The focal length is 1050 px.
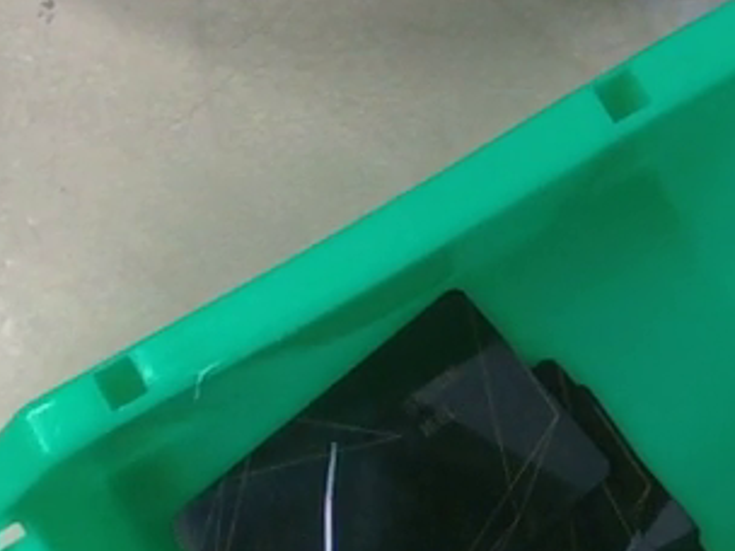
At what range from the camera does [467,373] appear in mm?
233

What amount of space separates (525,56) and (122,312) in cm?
11.0

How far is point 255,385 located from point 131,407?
0.071 meters

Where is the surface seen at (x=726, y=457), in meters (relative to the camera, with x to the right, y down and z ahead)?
(0.081, 0.042, 0.236)

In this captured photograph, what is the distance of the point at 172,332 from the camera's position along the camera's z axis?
163 mm

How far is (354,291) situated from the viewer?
16.4cm

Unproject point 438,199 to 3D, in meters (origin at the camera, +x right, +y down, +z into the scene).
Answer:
(0.011, -0.011, 0.165)

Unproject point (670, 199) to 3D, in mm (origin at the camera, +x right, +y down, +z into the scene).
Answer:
(68, -16, 240)

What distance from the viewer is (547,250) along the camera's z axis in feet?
0.789

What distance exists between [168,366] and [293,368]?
0.231ft

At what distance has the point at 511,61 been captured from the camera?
0.248 m

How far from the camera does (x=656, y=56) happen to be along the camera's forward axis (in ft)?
0.551

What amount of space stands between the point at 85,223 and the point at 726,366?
150 mm

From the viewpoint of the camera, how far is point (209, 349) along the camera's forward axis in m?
0.163

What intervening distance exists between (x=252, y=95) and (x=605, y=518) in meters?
0.125

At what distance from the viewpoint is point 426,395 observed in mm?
232

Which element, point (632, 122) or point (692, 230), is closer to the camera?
point (632, 122)

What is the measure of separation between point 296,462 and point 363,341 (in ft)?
0.101

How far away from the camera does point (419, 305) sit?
0.236 m
